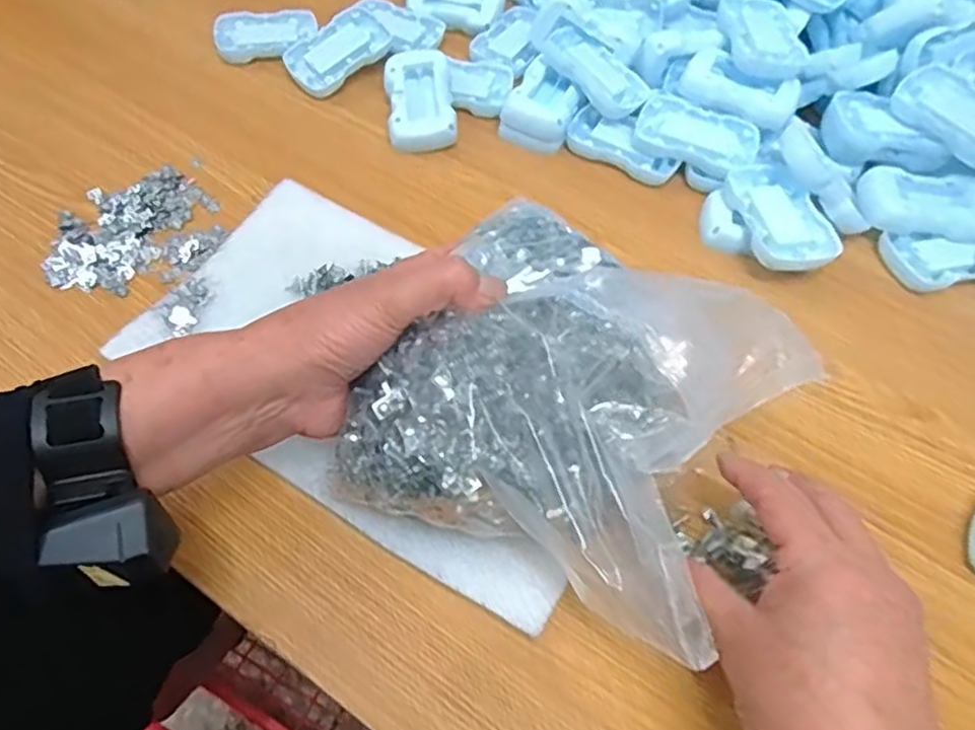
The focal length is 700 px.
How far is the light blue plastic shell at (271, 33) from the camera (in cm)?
61.2
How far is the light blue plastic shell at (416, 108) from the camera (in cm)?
55.8
